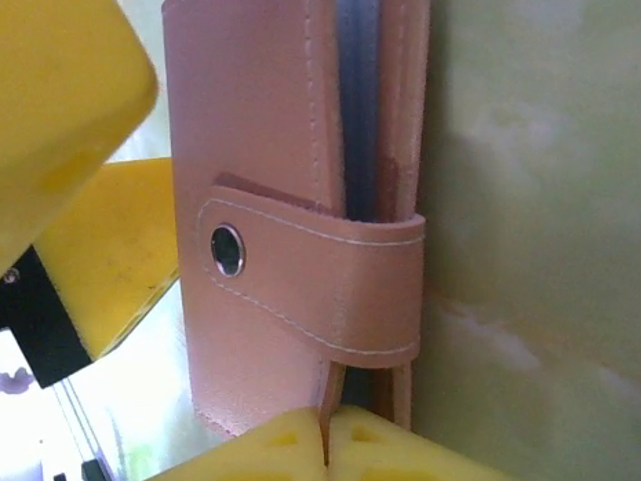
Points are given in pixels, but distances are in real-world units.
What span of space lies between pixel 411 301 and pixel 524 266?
0.017 metres

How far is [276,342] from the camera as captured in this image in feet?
0.307

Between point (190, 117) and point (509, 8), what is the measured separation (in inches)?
2.49

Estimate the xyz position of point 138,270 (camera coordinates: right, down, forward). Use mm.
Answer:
(-50, 8, 146)

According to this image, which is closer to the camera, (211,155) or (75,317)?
(211,155)

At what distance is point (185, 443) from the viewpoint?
0.204 metres

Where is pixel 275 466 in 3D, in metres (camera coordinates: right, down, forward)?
(-0.006, 0.030, 0.072)

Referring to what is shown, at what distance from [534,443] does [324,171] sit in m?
0.050

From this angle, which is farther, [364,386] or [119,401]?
[119,401]

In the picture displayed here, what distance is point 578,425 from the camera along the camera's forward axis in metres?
0.074

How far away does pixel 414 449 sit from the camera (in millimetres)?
75

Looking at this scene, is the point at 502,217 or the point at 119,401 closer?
the point at 502,217

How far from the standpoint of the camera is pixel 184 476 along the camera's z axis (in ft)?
0.229

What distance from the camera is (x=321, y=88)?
0.076m

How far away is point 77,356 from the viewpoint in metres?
0.143

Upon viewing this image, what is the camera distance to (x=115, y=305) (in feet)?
0.472

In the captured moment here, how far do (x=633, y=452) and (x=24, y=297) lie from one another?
0.136 meters
